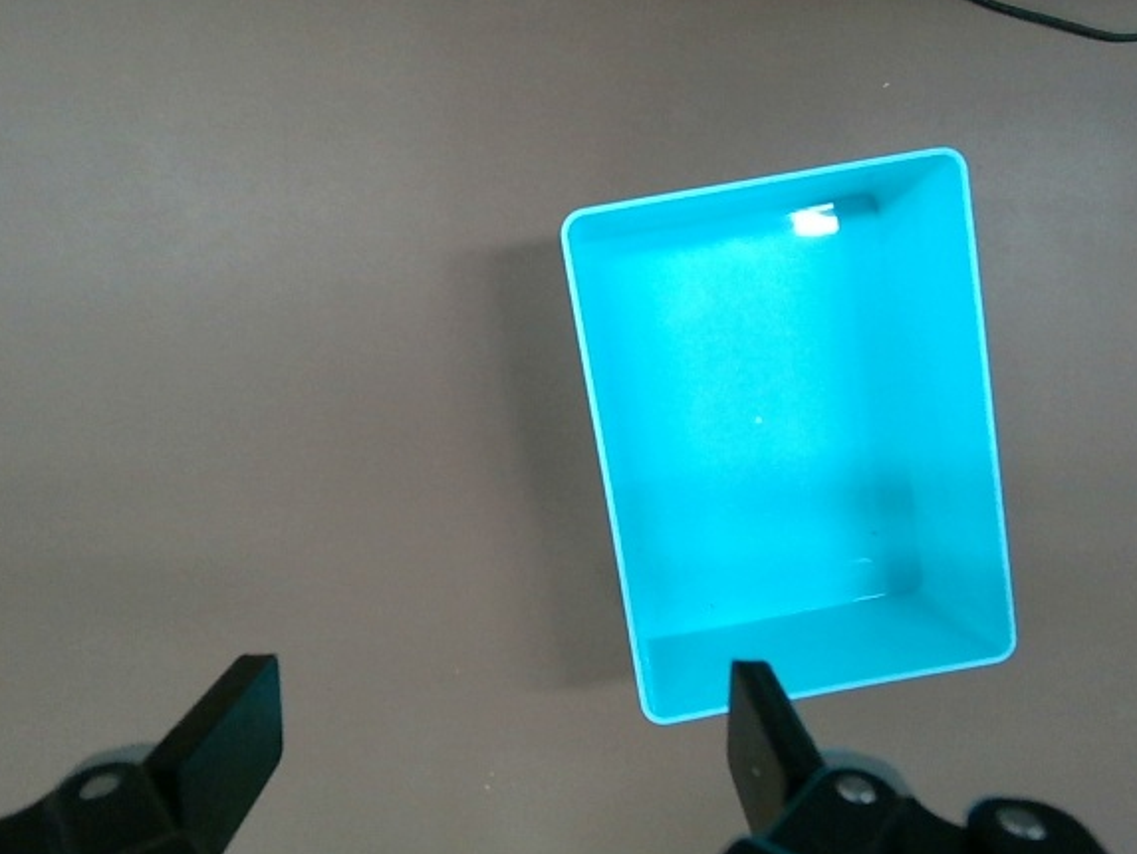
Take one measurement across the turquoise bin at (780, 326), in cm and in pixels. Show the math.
Real span: about 25.3 cm
Edge pixels: (603, 469), (990, 403)
Span in the image = sqrt((990 - 603)^2 + (469 - 403)^2) = 393 px
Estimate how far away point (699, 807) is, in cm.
59.3
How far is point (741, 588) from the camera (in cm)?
57.1
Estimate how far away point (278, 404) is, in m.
0.55
